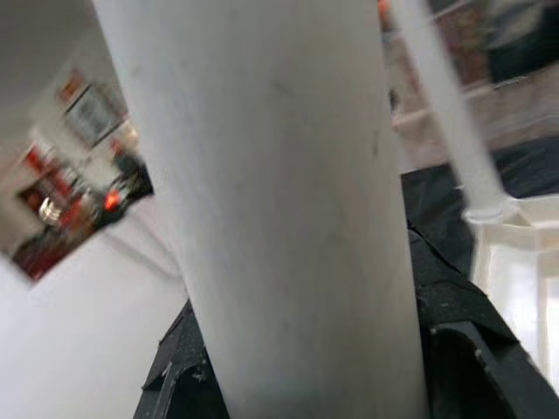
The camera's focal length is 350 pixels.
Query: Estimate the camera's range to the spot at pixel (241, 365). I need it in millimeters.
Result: That's 55 mm.
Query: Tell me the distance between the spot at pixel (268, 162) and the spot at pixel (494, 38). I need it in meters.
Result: Close to 1.019 m.
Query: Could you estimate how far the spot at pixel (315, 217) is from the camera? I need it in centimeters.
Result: 5.4 cm, roughly.
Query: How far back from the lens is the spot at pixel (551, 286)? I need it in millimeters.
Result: Looks like 336 mm.
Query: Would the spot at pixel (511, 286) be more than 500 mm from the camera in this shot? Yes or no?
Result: no
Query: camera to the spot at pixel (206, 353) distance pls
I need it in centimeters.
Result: Roughly 6.0 cm.
